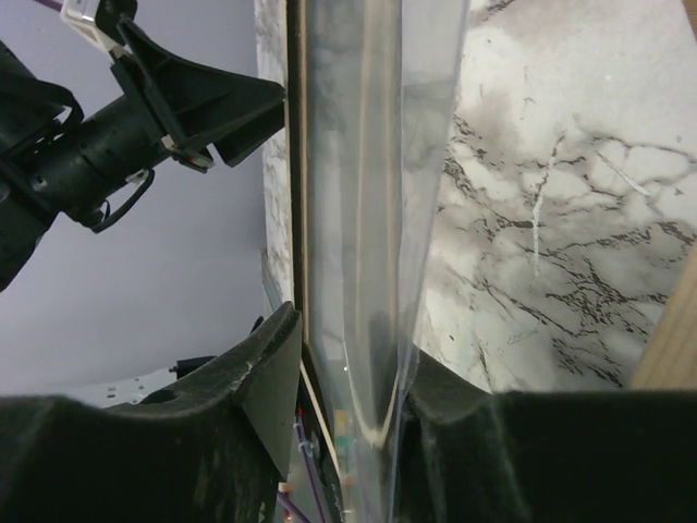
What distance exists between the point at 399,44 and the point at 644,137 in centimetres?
12.7

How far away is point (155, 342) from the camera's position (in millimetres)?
789

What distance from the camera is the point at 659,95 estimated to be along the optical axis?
9.1cm

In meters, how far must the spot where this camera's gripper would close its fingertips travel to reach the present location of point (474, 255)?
0.059

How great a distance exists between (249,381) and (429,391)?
0.037m

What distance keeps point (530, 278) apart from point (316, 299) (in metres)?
0.280

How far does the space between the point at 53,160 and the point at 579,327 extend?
37.3cm

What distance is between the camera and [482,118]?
0.148 meters

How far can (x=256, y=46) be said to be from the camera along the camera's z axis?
59.5cm

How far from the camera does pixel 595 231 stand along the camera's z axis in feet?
0.365

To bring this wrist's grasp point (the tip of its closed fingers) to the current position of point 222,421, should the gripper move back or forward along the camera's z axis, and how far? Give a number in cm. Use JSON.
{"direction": "back", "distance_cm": 7.7}

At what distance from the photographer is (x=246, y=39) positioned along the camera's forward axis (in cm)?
58.6

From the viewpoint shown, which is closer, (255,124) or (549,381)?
(549,381)

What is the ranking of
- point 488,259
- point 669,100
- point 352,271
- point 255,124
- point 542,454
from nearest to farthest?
1. point 542,454
2. point 669,100
3. point 488,259
4. point 352,271
5. point 255,124

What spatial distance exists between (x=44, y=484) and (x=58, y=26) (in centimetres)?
66.8

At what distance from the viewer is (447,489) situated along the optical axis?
5.7 centimetres

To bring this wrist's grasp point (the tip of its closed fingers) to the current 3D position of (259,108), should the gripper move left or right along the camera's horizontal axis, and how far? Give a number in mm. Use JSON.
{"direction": "left", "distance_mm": 65}

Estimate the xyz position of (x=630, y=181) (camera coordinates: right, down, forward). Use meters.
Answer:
(0.066, -0.020, 0.100)

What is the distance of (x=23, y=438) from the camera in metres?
0.034

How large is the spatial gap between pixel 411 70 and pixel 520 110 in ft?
0.231

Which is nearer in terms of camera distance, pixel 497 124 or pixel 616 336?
pixel 616 336

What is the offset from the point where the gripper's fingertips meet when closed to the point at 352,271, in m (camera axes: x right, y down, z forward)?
(0.006, -0.014, 0.151)

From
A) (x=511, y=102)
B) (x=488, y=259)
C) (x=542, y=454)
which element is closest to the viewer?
(x=542, y=454)

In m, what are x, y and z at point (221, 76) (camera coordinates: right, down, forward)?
(-0.097, -0.139, 0.315)

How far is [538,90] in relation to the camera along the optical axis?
123mm

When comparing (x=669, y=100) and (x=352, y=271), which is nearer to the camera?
(x=669, y=100)

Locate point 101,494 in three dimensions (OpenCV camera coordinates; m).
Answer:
(-0.026, 0.024, 0.045)
